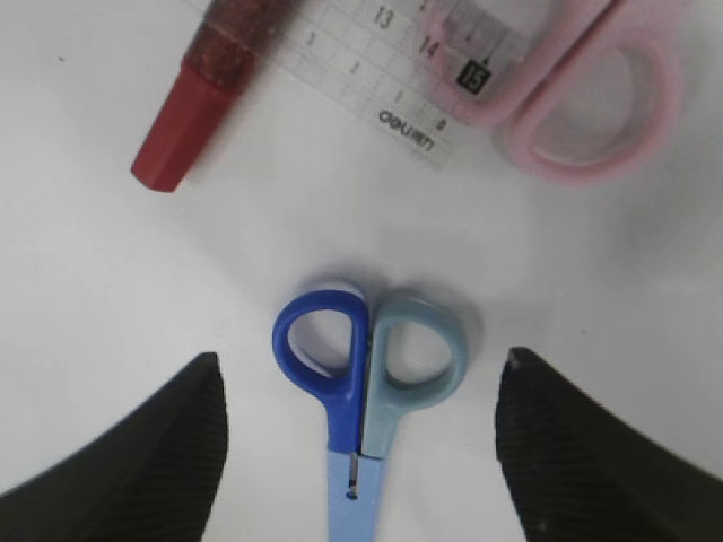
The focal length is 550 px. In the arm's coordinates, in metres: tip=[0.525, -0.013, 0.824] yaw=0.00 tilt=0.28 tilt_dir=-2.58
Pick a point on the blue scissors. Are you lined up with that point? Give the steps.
Blue scissors: pixel (365, 401)
Spot straight below the gripper: (383, 285)
Gap right in the image ≈ -0.002 m
Gap up in the image ≈ -0.036 m
Image right, in the arm's axes = (cos(yaw), sin(yaw)) = (cos(0.00), sin(0.00)) = (1.000, 0.000)
Image up, in the arm's axes = (-sin(yaw), cos(yaw)) = (0.000, 1.000)
Move = gap right × image right + gap up × image up = -0.002 × (1.000, 0.000) + (-0.036) × (0.000, 1.000) = (-0.002, -0.036) m
Goal = tip + move = (0.525, -0.013) + (-0.002, -0.036) = (0.523, -0.049) m
Length of the move = √((-0.002)² + (-0.036)²) = 0.036 m
Lined up (within 0.02 m)? 0.036 ≥ 0.02, so no
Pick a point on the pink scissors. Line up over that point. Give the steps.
Pink scissors: pixel (591, 28)
Spot straight below the gripper: (383, 285)
Gap right in the image ≈ 0.038 m
Gap up in the image ≈ 0.065 m
Image right, in the arm's axes = (cos(yaw), sin(yaw)) = (cos(0.00), sin(0.00)) = (1.000, 0.000)
Image up, in the arm's axes = (-sin(yaw), cos(yaw)) = (0.000, 1.000)
Move = gap right × image right + gap up × image up = 0.038 × (1.000, 0.000) + 0.065 × (0.000, 1.000) = (0.038, 0.065) m
Goal = tip + move = (0.525, -0.013) + (0.038, 0.065) = (0.563, 0.052) m
Length of the move = √(0.038² + 0.065²) = 0.075 m
Already lined up (within 0.02 m)? 0.075 ≥ 0.02, so no
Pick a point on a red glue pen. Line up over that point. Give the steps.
Red glue pen: pixel (237, 31)
Spot straight below the gripper: (383, 285)
Gap right in the image ≈ -0.029 m
Gap up in the image ≈ 0.064 m
Image right, in the arm's axes = (cos(yaw), sin(yaw)) = (cos(0.00), sin(0.00)) = (1.000, 0.000)
Image up, in the arm's axes = (-sin(yaw), cos(yaw)) = (0.000, 1.000)
Move = gap right × image right + gap up × image up = -0.029 × (1.000, 0.000) + 0.064 × (0.000, 1.000) = (-0.029, 0.064) m
Goal = tip + move = (0.525, -0.013) + (-0.029, 0.064) = (0.496, 0.051) m
Length of the move = √((-0.029)² + 0.064²) = 0.070 m
Already lined up (within 0.02 m)? 0.070 ≥ 0.02, so no
